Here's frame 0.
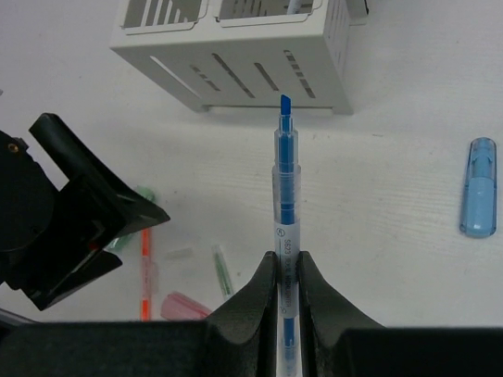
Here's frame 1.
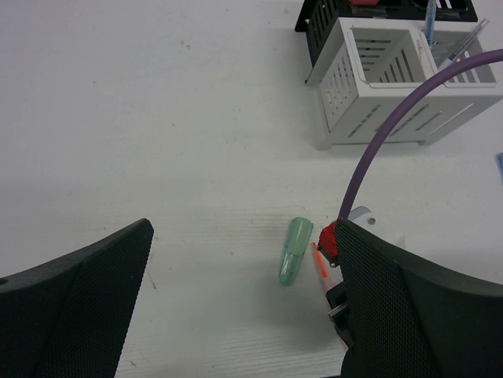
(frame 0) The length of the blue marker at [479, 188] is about 3.4 inches.
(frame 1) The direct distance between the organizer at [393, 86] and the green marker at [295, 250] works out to 8.5 inches.
